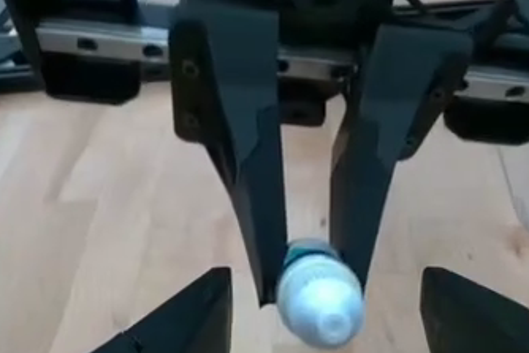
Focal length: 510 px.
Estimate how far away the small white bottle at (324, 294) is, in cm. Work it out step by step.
Actual size ≈ 1.8 cm
Endpoints: (277, 294), (361, 294)
Size in pixels = 361 - 277 = 84 px
Depth = focal length × actual size / size in pixels = 510 × 1.8 / 84 = 10.9 cm
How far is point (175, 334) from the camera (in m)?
0.074
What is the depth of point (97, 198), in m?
0.408
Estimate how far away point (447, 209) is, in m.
0.365
